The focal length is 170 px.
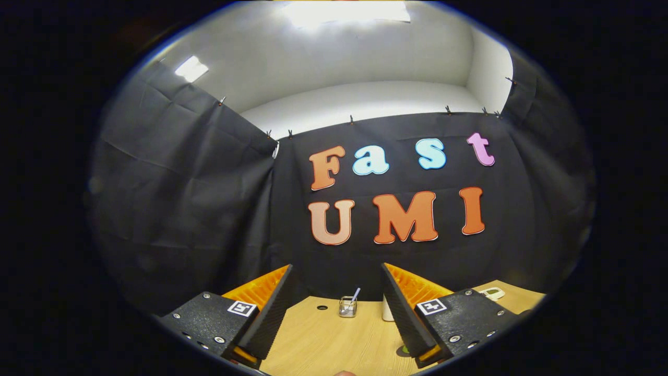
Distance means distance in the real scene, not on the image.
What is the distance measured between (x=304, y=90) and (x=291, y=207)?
2205 millimetres

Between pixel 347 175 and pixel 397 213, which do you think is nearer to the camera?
pixel 397 213

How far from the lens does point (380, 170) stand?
38.53 inches

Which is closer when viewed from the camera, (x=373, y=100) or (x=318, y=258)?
(x=318, y=258)

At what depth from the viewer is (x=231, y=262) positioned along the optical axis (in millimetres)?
711

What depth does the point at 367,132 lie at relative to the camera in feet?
3.763

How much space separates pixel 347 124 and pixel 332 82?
1.479m

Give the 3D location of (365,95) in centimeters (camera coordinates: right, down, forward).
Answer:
(33.1, -146.3, 183.0)

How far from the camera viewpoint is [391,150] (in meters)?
1.013

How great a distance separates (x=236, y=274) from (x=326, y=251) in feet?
1.785

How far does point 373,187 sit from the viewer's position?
95.0cm

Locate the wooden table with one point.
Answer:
(324,339)

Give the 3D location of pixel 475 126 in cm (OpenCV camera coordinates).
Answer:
(106.4, -61.6, 91.0)

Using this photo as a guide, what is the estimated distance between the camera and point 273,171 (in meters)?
1.216

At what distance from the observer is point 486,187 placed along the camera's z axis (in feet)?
2.428

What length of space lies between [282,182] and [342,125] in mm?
699

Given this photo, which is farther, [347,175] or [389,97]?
[389,97]

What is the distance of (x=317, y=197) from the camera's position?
3.460ft
